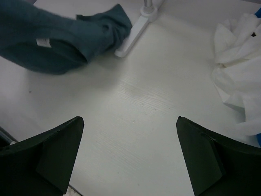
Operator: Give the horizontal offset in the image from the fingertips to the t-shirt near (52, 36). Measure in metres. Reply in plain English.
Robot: Roughly 0.176 m to the left.
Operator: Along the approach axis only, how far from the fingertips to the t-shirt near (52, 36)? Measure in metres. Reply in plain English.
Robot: The t-shirt near (52, 36) is 0.261 m ahead.
